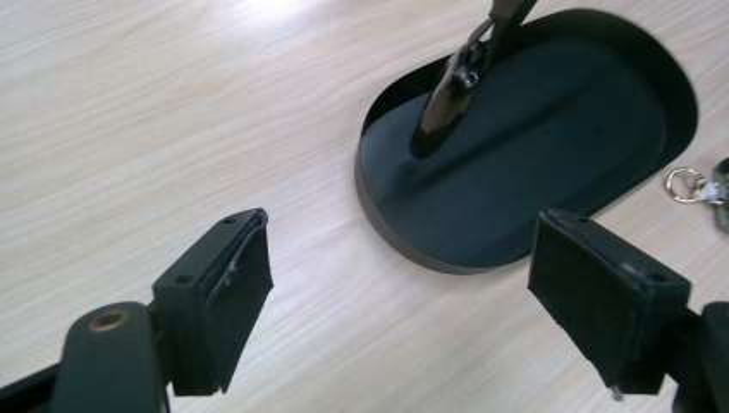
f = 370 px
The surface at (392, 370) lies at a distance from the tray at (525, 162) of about 18 centimetres.
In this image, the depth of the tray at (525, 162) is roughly 29 centimetres.
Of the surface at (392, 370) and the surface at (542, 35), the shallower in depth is the surface at (392, 370).
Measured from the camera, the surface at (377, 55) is 31 centimetres away.
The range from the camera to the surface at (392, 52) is 31 centimetres.
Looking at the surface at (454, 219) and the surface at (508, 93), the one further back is the surface at (508, 93).
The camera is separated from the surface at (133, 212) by 24 centimetres.
